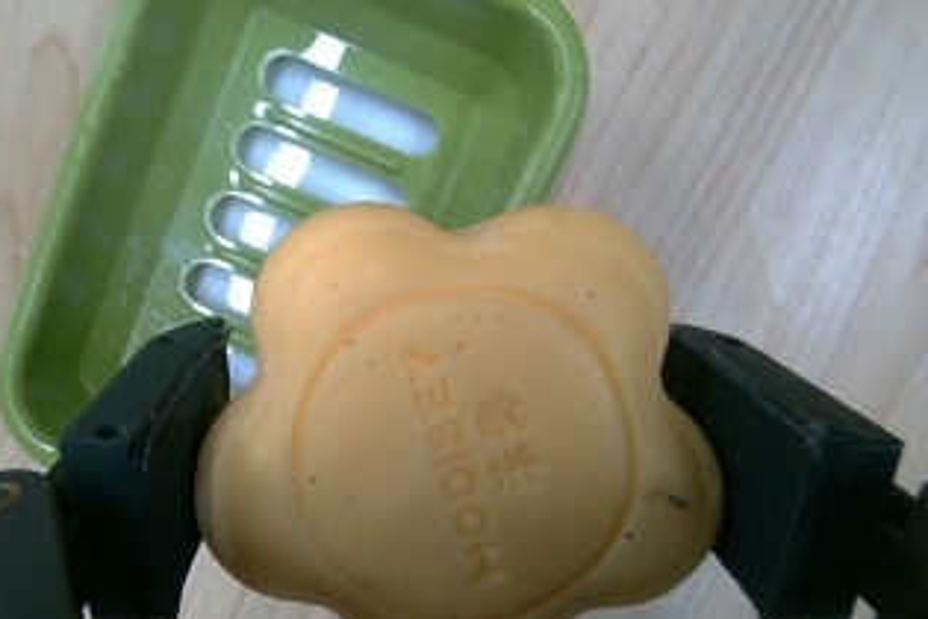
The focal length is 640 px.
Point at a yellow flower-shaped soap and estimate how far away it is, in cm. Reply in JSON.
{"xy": [458, 481], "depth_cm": 6.4}
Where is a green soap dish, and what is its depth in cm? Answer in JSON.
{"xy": [275, 110], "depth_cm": 15.0}
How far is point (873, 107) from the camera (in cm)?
15.3
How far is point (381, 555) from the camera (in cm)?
6.5
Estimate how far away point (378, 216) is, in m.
0.069
